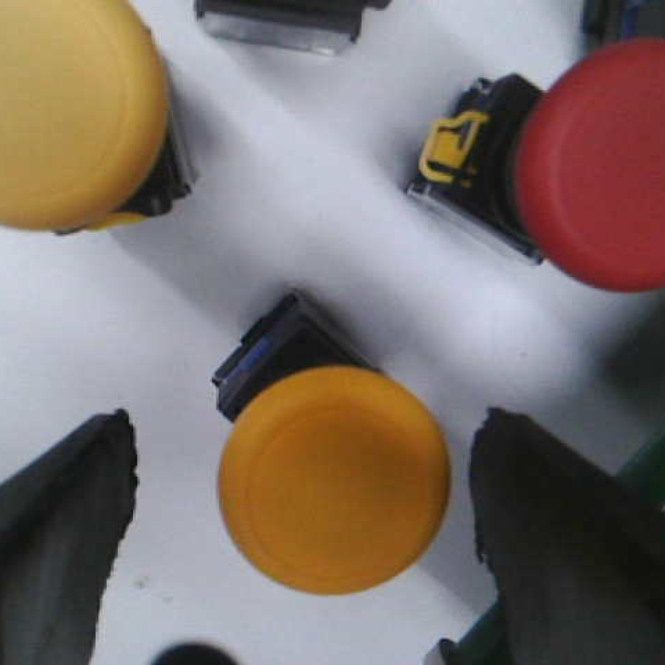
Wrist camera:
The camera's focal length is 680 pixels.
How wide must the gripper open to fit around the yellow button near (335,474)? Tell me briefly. Best guess: 1.5 inches.
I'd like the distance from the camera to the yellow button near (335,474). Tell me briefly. Estimated at 4.2 inches.
